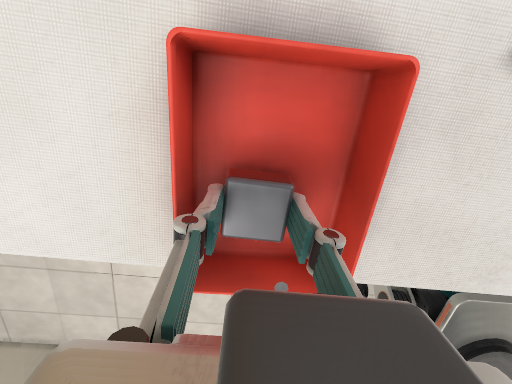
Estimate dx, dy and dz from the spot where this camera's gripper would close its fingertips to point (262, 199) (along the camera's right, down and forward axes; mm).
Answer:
(4, -10, -5)

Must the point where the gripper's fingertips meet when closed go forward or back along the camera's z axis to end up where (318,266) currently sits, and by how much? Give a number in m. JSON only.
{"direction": "back", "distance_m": 0.047}

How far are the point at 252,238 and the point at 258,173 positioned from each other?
0.05 meters

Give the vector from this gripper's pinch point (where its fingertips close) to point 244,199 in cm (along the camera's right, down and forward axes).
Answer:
(-0.8, -1.0, -0.6)

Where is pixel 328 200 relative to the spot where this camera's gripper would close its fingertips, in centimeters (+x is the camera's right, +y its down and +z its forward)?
(6.7, -0.7, 4.4)

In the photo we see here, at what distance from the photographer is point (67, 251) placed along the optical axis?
23.3 cm

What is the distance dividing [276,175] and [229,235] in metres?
0.06

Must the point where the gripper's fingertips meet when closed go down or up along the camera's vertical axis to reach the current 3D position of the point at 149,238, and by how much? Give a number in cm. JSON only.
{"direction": "down", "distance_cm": 3.1}

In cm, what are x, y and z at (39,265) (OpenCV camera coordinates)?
(-104.1, 35.4, 112.4)

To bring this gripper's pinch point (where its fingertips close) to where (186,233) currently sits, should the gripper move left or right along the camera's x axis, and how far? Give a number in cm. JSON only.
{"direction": "left", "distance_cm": 3.5}

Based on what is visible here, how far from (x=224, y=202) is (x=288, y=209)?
47 mm

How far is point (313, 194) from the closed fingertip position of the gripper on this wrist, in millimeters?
68

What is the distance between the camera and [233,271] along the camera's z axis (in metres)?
0.21

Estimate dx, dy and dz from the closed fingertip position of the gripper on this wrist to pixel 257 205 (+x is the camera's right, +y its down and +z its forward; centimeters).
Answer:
(0.1, -0.5, -0.4)

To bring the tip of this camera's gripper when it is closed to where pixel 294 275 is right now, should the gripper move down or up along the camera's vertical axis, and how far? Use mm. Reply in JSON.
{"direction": "down", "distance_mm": 61}

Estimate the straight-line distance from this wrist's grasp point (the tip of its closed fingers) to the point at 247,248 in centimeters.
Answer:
7.5

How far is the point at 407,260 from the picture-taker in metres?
0.25

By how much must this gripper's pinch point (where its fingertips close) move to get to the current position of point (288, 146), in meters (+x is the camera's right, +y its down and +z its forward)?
(0.027, -0.053, 0.024)

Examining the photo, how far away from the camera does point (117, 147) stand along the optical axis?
7.69 inches

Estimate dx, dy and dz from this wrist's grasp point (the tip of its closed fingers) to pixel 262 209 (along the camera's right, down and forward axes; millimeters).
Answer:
(4, -2, -2)
